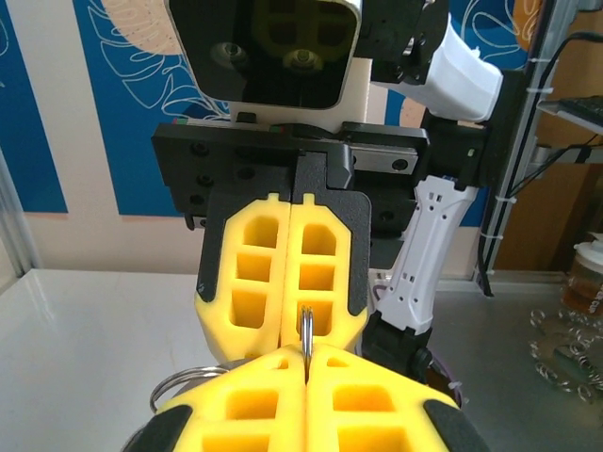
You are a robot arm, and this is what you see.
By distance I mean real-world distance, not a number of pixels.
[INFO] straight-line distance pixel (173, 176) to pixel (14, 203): 86 centimeters.
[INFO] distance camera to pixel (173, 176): 14 centimeters.
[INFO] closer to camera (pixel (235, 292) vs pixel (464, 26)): Pixel (235, 292).
